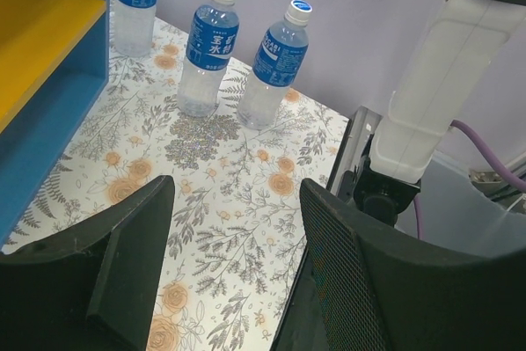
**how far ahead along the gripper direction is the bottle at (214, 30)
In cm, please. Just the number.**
30.9

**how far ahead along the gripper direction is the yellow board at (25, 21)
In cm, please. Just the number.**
25.6

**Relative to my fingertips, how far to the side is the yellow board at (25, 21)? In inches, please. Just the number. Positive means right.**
-9.1

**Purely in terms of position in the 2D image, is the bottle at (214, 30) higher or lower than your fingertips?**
higher

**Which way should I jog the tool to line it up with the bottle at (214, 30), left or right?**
left

